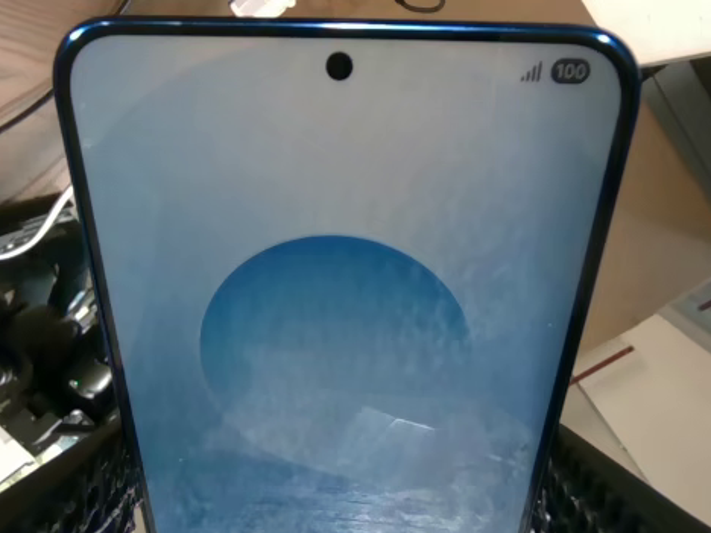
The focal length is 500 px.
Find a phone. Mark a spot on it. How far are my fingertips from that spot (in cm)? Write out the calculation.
Where the fingertips would meet: at (335, 448), depth ≈ 9.5 cm
Phone: at (345, 175), depth ≈ 6.6 cm
Forward = object depth - fingertip depth = 6.6 - 9.5 = -2.9 cm
Right of the fingertips ≈ 0.2 cm
Down from the fingertips ≈ -4.7 cm
Straight-line distance = √(forward² + right² + down²) = √((-2.9)² + 0.2² + (-4.7)²) = 5.5 cm
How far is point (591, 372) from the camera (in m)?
3.168
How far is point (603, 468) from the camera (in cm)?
7.2
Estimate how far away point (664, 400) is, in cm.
267.5
